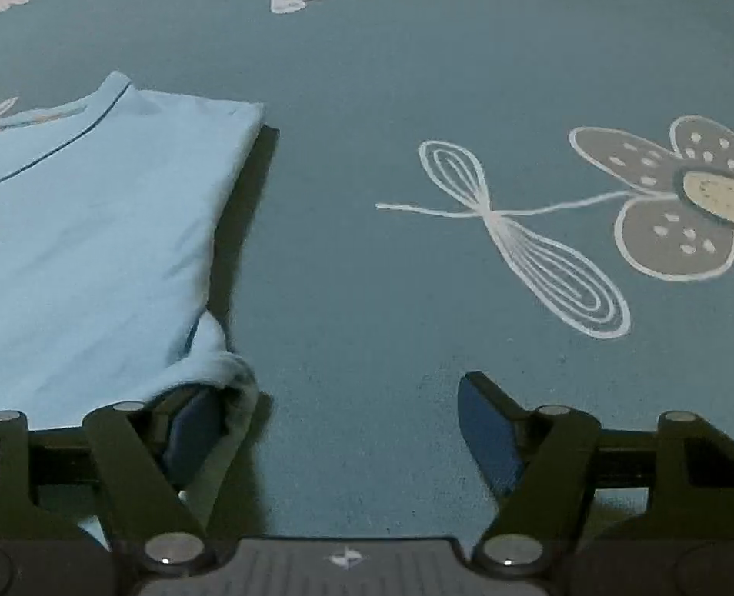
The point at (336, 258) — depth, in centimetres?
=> 20.9 cm.
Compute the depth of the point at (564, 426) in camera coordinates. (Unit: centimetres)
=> 9.3 cm.
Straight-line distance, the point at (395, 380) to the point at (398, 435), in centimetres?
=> 1.9 cm.
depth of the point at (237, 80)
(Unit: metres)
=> 0.308 m.
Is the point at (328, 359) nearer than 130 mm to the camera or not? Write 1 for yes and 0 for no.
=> 0
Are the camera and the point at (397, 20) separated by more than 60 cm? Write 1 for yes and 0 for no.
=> 0
